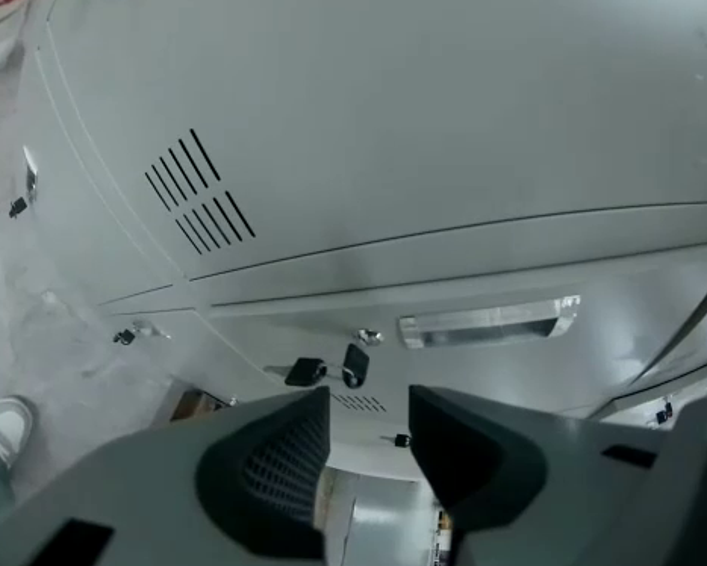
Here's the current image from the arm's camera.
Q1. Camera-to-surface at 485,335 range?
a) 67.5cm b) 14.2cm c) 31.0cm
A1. b

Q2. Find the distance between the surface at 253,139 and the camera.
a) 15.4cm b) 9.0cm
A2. b

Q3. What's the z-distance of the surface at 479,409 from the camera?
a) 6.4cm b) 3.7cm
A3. a

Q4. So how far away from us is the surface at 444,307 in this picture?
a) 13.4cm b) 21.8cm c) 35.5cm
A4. a

